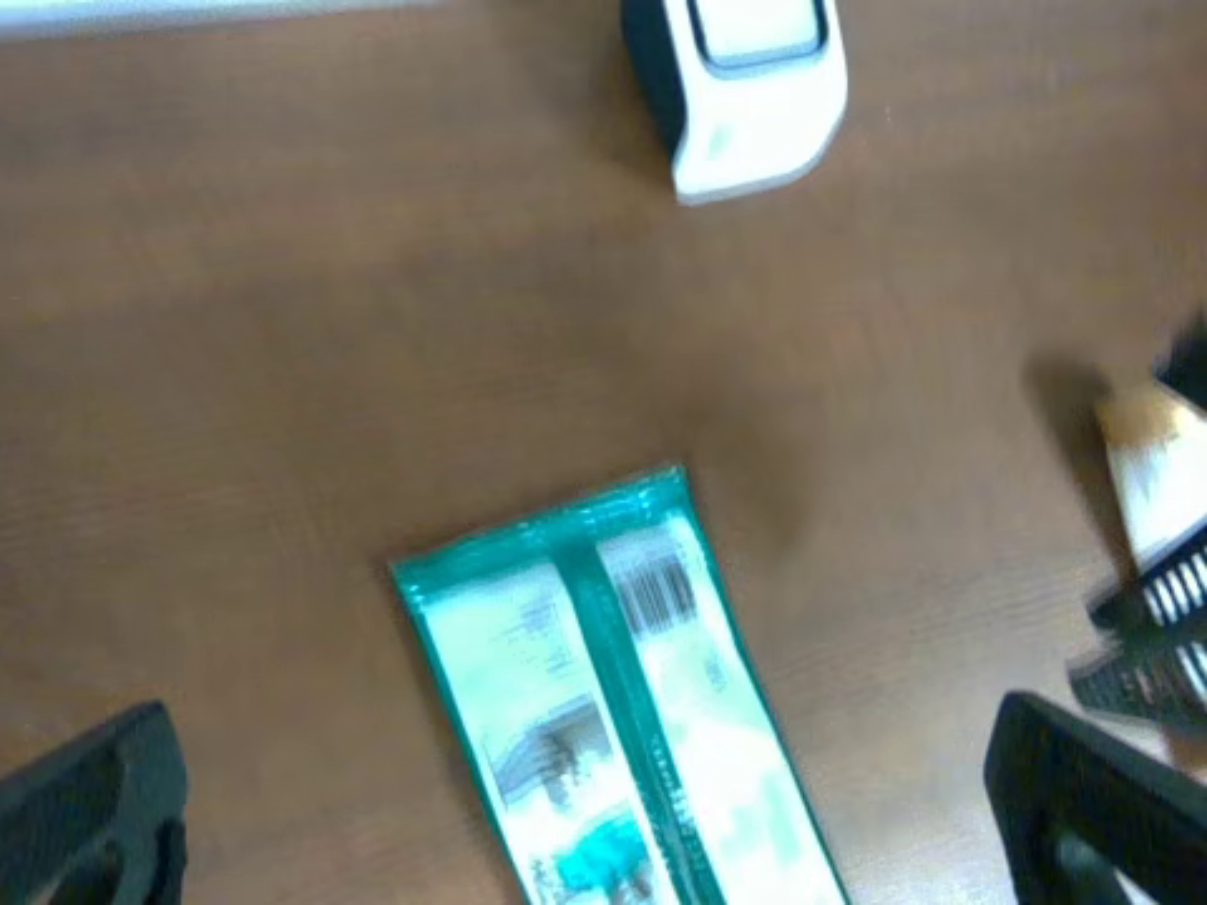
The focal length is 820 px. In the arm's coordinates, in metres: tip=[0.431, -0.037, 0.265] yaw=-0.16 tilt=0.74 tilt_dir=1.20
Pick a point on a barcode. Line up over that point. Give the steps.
Barcode: pixel (652, 581)
Going straight down, the gripper lands at: (469, 694)
Gap right in the picture ≈ 0.079 m
Gap up in the picture ≈ 0.050 m
Picture right, in the arm's axes = (cos(yaw), sin(yaw)) = (cos(-0.16), sin(-0.16)) = (0.987, -0.159)
Picture up, in the arm's axes = (-sin(yaw), cos(yaw)) = (0.159, 0.987)
Move = gap right · picture right + gap up · picture up = 0.079 · (0.987, -0.159) + 0.050 · (0.159, 0.987) = (0.086, 0.037) m
Goal = tip + move = (0.431, -0.037) + (0.086, 0.037) = (0.517, 0.000) m
Distance to move = √(0.086² + 0.037²) = 0.094 m
Lined up already (within 0.02 m)? 0.094 ≥ 0.02, so no
